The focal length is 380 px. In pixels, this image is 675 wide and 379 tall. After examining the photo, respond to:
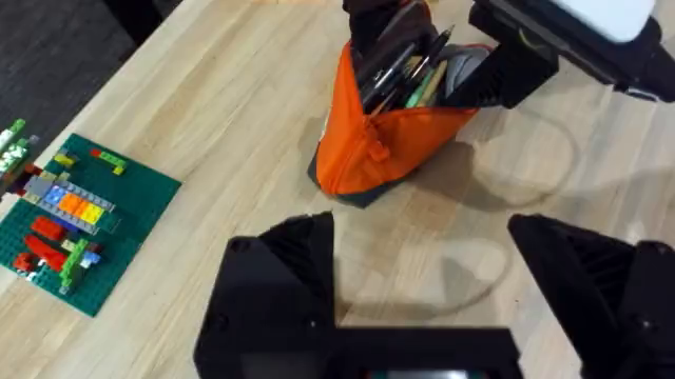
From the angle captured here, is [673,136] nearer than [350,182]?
No

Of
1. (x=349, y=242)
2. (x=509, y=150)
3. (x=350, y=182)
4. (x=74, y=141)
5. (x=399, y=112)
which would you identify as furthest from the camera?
(x=74, y=141)

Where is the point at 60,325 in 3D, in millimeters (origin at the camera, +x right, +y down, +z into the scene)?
(-274, 133, 384)

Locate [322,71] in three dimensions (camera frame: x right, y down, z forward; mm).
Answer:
(-15, -153, 478)

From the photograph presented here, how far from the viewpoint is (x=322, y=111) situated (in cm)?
45.7

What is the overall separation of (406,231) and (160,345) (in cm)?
26.7

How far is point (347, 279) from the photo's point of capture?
1.258 feet

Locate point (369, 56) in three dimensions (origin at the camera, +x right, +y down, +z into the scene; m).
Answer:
(0.037, -0.143, 0.400)

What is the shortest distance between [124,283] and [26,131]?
5.106 ft

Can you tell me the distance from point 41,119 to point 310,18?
1545mm

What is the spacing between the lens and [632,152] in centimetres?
41.4

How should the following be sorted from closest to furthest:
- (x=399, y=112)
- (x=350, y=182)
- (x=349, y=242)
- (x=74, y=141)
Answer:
1. (x=399, y=112)
2. (x=350, y=182)
3. (x=349, y=242)
4. (x=74, y=141)

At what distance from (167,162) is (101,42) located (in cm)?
159.5

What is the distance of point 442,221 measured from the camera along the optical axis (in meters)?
0.399

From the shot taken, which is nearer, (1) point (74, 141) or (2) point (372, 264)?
(2) point (372, 264)

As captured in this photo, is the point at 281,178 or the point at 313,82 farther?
the point at 313,82

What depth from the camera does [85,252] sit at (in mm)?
381

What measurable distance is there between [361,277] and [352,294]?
1.9cm

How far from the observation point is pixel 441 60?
0.436 m

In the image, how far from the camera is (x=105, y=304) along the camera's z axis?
39.0cm

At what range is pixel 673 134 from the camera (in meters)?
0.419

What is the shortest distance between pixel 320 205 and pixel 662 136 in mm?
382

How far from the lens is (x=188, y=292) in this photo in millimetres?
389
